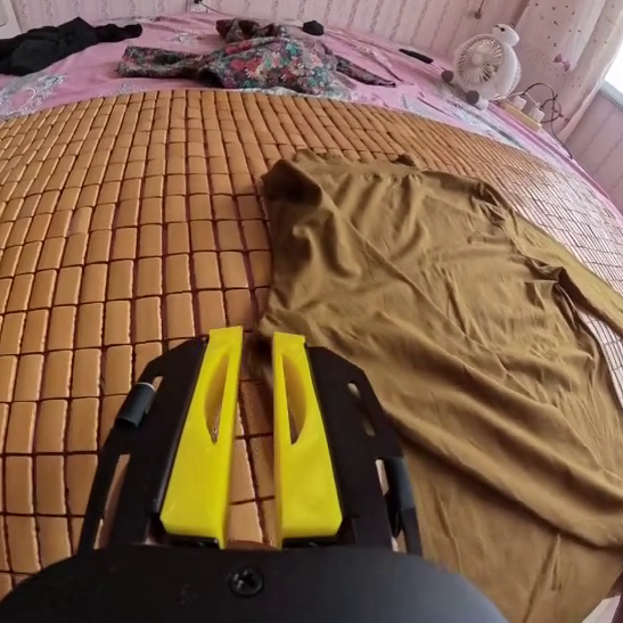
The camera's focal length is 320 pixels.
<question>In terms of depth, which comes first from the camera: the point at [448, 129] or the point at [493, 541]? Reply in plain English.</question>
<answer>That would be the point at [493, 541].</answer>
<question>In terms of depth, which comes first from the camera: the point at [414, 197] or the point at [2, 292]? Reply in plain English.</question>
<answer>That would be the point at [2, 292].</answer>
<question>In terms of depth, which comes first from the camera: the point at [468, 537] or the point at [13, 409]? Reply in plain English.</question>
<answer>That would be the point at [13, 409].</answer>
